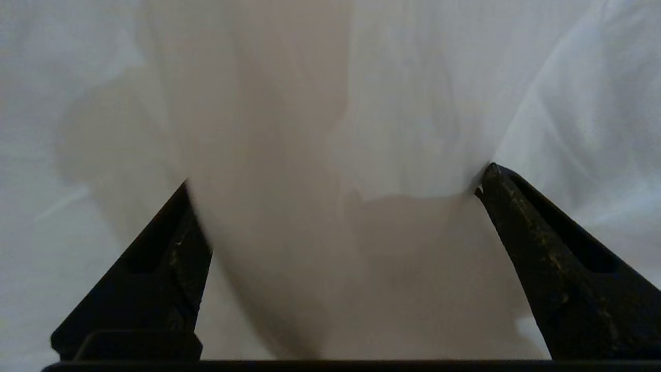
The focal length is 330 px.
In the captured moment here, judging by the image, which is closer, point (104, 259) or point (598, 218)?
point (104, 259)

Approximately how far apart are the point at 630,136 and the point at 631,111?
10 mm

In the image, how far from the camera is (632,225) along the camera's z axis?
128 millimetres

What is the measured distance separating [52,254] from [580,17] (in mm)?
218

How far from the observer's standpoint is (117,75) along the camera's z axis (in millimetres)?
112

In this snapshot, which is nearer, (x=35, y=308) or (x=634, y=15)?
(x=35, y=308)

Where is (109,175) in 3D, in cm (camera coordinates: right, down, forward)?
(-7.3, -0.4, 10.8)

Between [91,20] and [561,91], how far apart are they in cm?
17.5

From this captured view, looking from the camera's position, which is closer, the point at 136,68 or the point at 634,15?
the point at 136,68

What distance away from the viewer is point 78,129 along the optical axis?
111 millimetres

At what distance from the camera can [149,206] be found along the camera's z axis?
0.351 feet

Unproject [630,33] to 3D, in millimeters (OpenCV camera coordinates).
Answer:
(125, -65, 139)

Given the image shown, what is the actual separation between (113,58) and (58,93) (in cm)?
2.3

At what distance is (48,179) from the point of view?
110 mm

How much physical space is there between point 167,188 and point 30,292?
0.179 ft

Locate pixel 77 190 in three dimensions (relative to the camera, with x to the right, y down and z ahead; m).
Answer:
(-0.084, 0.001, 0.109)

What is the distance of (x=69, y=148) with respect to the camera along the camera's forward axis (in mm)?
111

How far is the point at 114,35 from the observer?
11.3cm

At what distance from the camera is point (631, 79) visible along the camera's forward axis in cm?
13.7

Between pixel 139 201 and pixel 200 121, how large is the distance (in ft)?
0.11

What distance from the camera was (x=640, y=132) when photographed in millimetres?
134
